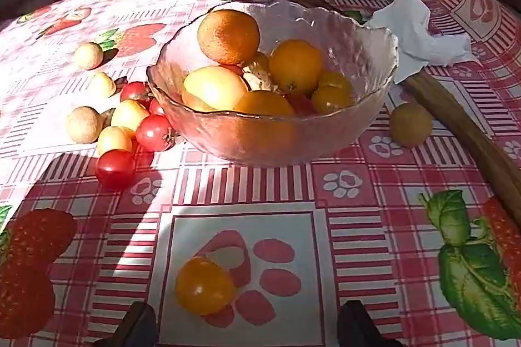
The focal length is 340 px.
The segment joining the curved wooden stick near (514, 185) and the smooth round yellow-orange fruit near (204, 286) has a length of 17 cm.
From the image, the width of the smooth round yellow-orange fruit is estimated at 2 cm.
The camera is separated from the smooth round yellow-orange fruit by 12 cm.
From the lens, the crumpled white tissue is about 19 cm away.
